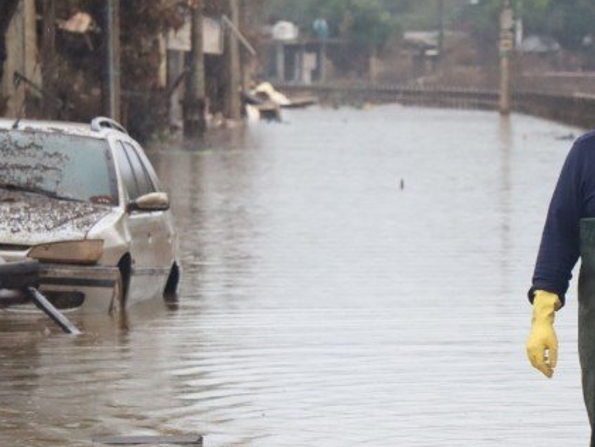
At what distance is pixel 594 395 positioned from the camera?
25.6 feet

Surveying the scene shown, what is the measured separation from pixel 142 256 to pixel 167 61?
4637 centimetres

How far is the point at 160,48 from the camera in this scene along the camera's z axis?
55.4 m

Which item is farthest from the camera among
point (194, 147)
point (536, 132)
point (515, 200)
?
point (536, 132)

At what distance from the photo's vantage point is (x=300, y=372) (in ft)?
43.6

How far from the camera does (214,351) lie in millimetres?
14323

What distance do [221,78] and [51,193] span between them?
63792mm

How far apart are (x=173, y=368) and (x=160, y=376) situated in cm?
40

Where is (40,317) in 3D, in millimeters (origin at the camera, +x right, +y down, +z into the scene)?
(-1810, 661, 16077)

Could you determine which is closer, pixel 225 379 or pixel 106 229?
pixel 225 379

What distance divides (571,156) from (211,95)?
2814 inches

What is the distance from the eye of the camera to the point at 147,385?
41.3ft

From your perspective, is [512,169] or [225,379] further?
[512,169]

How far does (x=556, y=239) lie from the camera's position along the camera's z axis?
25.9ft

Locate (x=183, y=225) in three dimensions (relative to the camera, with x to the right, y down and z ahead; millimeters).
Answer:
(-1385, 26, 27649)

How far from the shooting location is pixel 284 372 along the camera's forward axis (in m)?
13.3

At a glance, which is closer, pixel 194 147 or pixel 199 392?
pixel 199 392

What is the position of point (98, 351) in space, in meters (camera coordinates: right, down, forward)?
(-1.23, 0.79, 14.11)

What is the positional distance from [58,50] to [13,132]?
88.8 ft

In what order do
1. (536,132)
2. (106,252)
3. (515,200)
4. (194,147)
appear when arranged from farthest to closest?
1. (536,132)
2. (194,147)
3. (515,200)
4. (106,252)

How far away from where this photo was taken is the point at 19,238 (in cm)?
1531

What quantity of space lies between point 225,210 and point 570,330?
15705 mm

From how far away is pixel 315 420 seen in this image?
446 inches
